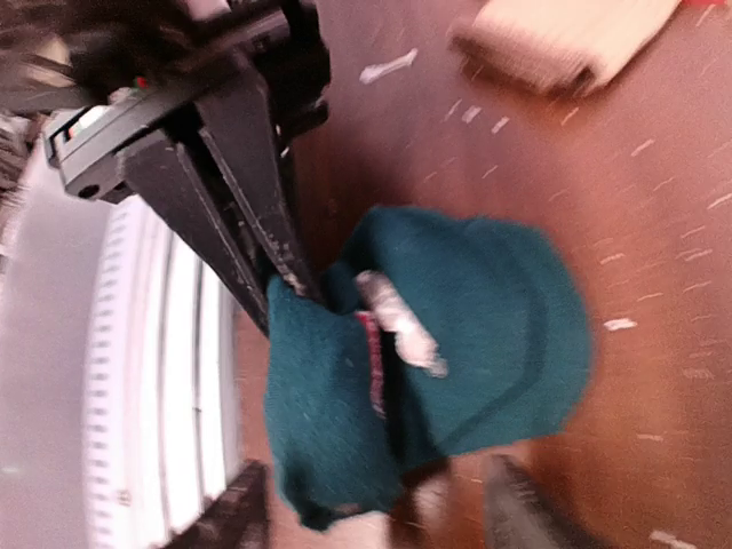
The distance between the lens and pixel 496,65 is 15.3 centimeters.
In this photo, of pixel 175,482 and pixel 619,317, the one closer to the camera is pixel 619,317.
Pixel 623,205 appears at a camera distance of 12.6 centimeters.
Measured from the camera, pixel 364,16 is 23.2 centimeters away.
